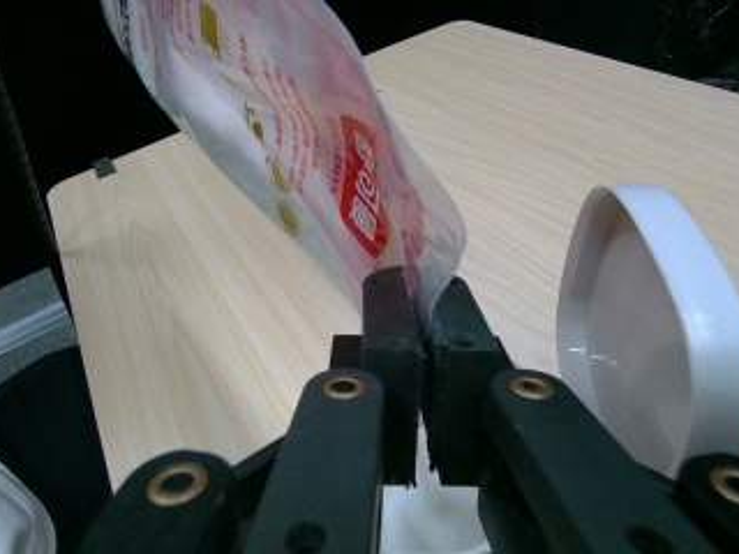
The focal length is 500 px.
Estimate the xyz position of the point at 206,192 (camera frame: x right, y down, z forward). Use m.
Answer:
(-0.160, -0.083, 0.491)

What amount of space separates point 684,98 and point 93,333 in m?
0.557

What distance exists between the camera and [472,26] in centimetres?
69.2

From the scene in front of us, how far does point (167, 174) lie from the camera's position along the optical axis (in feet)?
1.745

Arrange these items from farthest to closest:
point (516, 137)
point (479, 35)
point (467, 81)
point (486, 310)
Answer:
point (479, 35), point (467, 81), point (516, 137), point (486, 310)

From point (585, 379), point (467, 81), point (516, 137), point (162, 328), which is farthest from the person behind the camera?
point (467, 81)

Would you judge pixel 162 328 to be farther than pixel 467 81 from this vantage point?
No

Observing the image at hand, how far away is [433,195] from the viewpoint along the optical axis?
0.303ft

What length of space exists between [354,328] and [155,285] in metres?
0.178

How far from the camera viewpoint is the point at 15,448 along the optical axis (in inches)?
15.45

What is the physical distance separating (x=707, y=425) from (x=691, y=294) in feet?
0.075

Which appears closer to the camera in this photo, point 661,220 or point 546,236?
point 661,220

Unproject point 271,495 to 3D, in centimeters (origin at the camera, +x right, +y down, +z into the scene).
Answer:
(-1.0, 2.3, 5.3)

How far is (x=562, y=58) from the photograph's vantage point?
22.57 inches

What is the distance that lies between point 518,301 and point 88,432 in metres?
0.353

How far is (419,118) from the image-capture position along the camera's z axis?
526mm

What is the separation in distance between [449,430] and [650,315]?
0.071m

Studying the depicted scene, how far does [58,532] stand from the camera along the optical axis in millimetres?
351

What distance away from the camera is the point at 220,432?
11.60 inches

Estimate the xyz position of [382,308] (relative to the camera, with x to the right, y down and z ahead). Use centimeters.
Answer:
(0.2, 0.6, 9.2)

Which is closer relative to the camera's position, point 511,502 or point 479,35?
point 511,502

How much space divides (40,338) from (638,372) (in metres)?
1.447

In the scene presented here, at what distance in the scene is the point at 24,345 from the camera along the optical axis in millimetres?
1245
